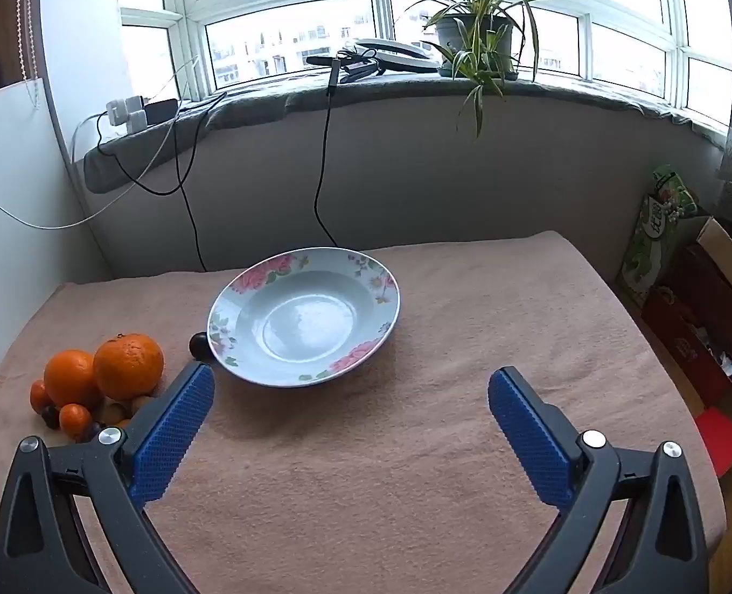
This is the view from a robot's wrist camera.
Q: Which one is less deep in the scene, point (383,129) or point (356,211)?
A: Depth-wise, of point (383,129) and point (356,211), the nearer is point (383,129).
Q: What is the depth value of point (270,352)? Roughly is fine.
A: The camera sees point (270,352) at a depth of 29 cm.
Q: For this photo, is point (394,65) or point (178,85) closer to the camera?
A: Of point (394,65) and point (178,85), the camera is closer to point (394,65).
Q: Distance from camera: which is greater, point (228,57) or point (260,469)?
A: Seen from the camera, of point (228,57) and point (260,469) the further one is point (228,57).
Q: Please estimate how far point (260,469) lies from point (178,85). Roughly is fine.
A: Point (260,469) and point (178,85) are 127 cm apart.
